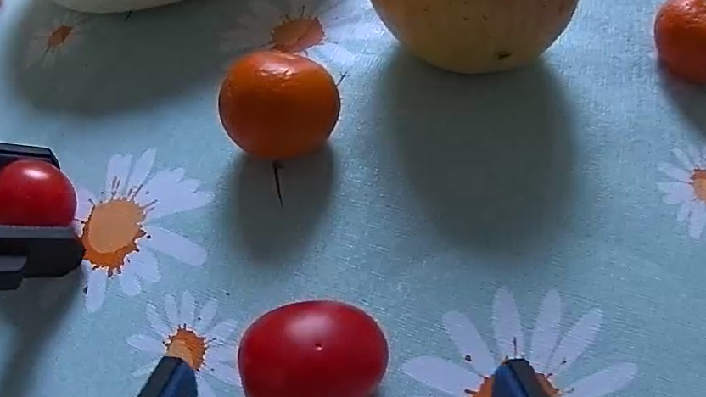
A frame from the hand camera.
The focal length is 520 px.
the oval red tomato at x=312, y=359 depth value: 109 millimeters
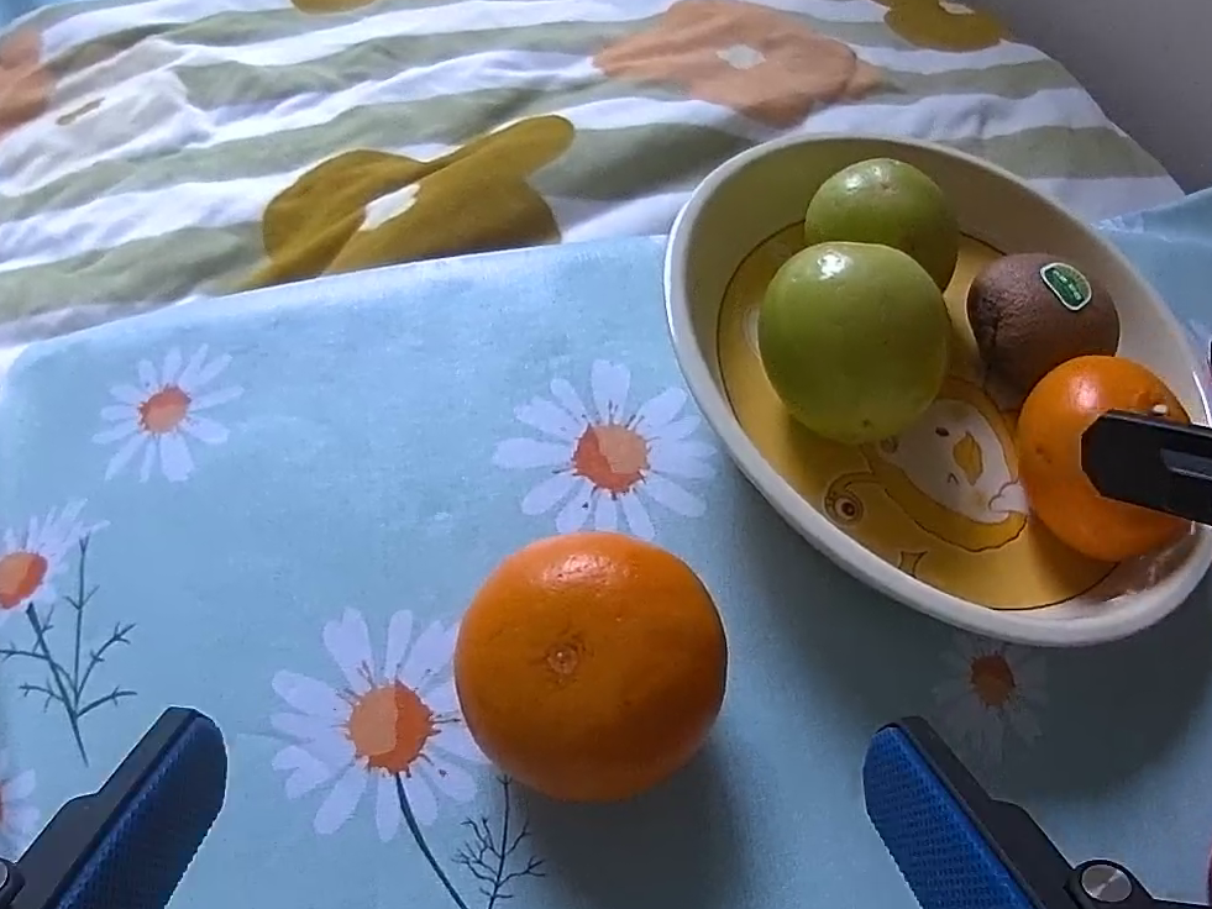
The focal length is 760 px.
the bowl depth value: 197 millimeters
